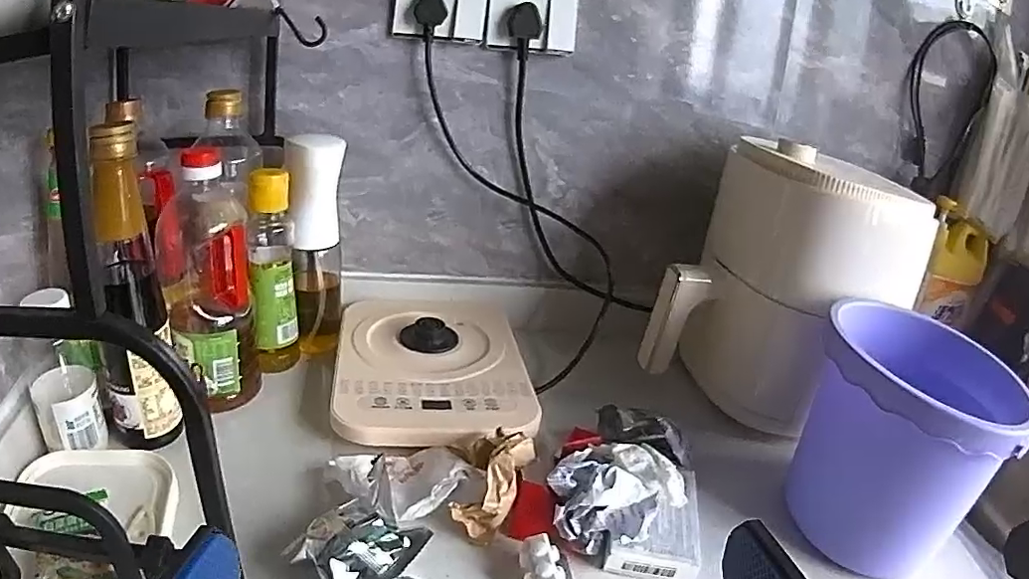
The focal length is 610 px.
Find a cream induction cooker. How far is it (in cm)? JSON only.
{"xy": [434, 369], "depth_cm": 53.5}
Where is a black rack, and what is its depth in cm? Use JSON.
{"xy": [61, 19], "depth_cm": 14.6}
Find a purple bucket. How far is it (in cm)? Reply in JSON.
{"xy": [901, 439], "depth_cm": 32.5}
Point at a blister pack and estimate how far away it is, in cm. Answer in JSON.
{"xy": [545, 568], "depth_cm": 35.6}
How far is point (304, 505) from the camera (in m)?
0.411
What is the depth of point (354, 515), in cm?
35.5
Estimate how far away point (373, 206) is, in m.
0.606
